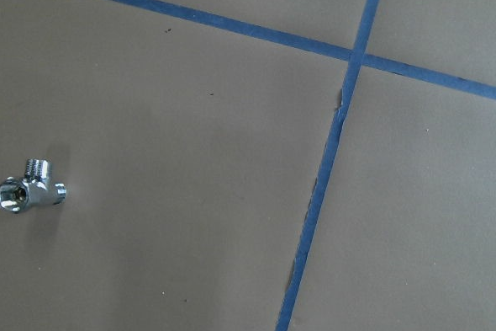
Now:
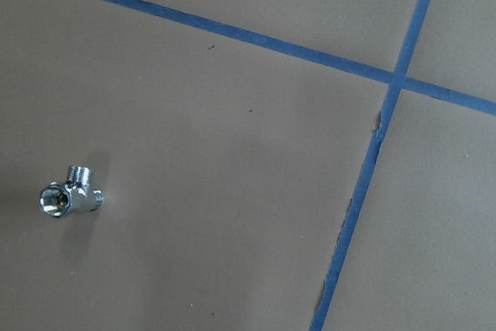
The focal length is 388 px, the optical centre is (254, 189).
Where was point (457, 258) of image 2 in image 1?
[422, 231]
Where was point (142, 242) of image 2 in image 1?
[109, 233]
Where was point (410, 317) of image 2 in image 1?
[379, 290]
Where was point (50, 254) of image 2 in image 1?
[15, 251]
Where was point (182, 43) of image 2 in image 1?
[138, 27]
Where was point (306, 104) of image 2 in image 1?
[267, 85]
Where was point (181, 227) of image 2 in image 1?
[147, 216]
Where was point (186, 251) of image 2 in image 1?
[154, 239]
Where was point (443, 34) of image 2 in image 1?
[400, 9]
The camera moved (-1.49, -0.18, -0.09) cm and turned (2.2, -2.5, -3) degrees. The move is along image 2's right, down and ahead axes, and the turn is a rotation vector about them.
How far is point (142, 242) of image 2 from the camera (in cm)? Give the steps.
Same point in image 1: (109, 233)
Lens distortion: small
With the camera's turn undone = (109, 233) rotated by (-2.2, 2.5, 3) degrees = (125, 240)
Parallax in x = 125 - 142 = -17 px
Pixels from centre = 125 - 254 = -129 px
Depth = (focal length * move right - pixels from centre * move ahead) / parallax = (388 * (-1.49) - (-129) * (-0.09)) / (-17) = (-578.12 - 11.61) / (-17) = -589.73 / (-17) = 34.7 cm
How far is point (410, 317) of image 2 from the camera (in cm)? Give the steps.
Same point in image 1: (379, 290)
Lens distortion: small
With the camera's turn undone = (379, 290) rotated by (-2.2, 2.5, 3) degrees = (393, 315)
Parallax in x = 393 - 410 = -17 px
Pixels from centre = 393 - 254 = 139 px
Depth = (focal length * move right - pixels from centre * move ahead) / parallax = (388 * (-1.49) - 139 * (-0.09)) / (-17) = (-578.12 - (-12.51)) / (-17) = -565.61 / (-17) = 33.3 cm
